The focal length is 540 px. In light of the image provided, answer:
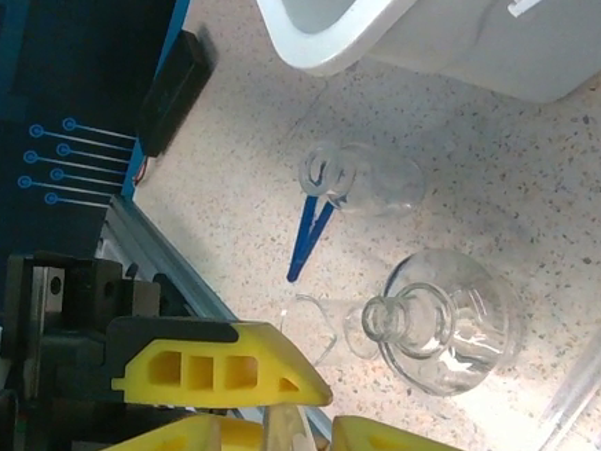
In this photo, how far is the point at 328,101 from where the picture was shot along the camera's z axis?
450mm

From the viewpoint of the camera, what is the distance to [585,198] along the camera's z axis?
0.288m

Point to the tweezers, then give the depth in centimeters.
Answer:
(310, 234), 44.2 centimeters

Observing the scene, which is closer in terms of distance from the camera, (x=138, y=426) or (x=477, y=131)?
(x=138, y=426)

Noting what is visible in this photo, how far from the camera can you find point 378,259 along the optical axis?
38.7 cm

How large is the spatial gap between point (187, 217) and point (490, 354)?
0.408 m

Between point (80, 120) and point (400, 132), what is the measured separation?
1.646ft

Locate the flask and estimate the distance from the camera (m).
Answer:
(444, 326), 0.271 m

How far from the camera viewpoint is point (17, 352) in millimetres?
159

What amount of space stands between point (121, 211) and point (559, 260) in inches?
23.69

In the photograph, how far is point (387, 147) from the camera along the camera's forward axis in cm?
39.3

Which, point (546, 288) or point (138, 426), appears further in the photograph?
point (546, 288)

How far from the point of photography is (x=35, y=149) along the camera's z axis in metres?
0.698

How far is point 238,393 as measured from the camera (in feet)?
0.519

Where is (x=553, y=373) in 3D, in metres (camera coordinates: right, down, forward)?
(0.133, 0.078, 0.287)

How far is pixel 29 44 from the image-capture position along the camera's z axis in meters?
0.643

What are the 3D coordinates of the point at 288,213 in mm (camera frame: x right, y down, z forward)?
(-11, -10, 471)

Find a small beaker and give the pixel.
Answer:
(362, 178)

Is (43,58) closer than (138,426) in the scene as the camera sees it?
No
